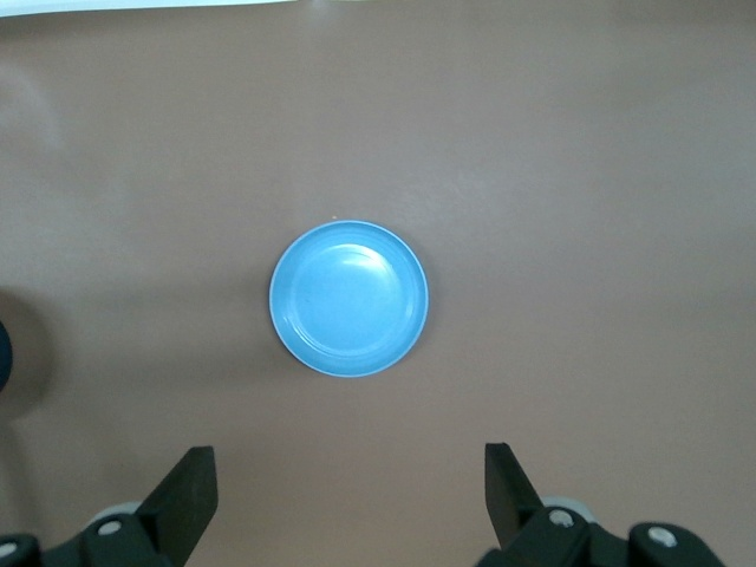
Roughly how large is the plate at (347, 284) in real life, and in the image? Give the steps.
Real size ≈ 19.8 cm
Edges: (269, 299), (428, 299)
Size in pixels = 428 - 269 = 159 px
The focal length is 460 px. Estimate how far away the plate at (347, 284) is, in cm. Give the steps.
Depth = focal length · real size / size in pixels = 460 · 19.8 / 159 = 57.3 cm
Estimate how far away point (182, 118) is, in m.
0.558
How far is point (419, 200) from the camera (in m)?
0.586
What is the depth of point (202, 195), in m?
0.569
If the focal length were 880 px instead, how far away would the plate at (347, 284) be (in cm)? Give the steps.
Depth = focal length · real size / size in pixels = 880 · 19.8 / 159 = 109.6 cm
